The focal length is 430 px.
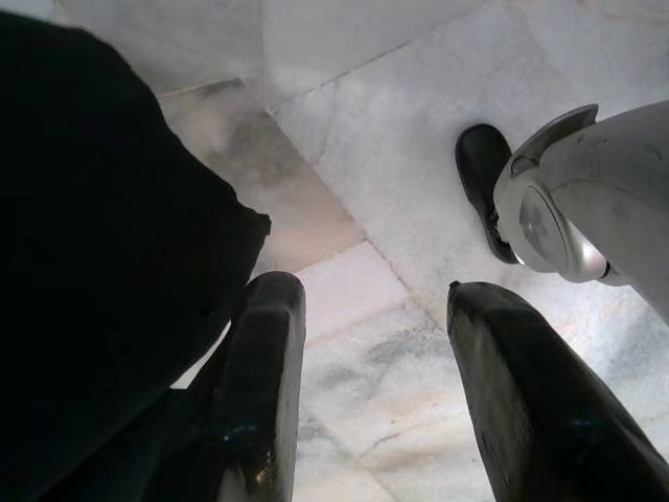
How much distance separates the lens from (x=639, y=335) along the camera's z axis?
62.4 cm

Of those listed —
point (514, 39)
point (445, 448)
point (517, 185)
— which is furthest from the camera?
point (445, 448)

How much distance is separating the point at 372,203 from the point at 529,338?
55.3 centimetres

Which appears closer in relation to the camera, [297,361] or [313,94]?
[297,361]

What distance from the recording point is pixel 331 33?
561 millimetres

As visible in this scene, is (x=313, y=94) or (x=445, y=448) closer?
(x=313, y=94)

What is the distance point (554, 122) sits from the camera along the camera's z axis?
0.867 ft

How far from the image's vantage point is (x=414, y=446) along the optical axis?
28.60 inches

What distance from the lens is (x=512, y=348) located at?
6.9cm

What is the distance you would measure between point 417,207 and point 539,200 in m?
0.351

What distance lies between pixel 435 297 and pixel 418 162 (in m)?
0.202

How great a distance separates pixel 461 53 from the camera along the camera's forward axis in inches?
21.58

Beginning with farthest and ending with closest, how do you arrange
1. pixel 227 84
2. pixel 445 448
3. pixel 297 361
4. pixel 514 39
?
pixel 445 448 → pixel 227 84 → pixel 514 39 → pixel 297 361

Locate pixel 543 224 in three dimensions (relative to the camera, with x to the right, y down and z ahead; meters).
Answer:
(0.129, -0.016, 0.266)

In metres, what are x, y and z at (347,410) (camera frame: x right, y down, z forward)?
(0.016, 0.274, 0.727)

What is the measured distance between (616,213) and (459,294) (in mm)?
120

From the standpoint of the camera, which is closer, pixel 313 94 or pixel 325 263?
pixel 313 94

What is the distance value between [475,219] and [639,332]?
0.300 meters

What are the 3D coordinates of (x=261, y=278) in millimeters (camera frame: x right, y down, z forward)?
(-16, 6, 91)

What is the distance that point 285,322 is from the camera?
0.072 m

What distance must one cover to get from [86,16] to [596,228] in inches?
28.19

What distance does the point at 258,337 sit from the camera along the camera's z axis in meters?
0.068

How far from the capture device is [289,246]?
0.656 m
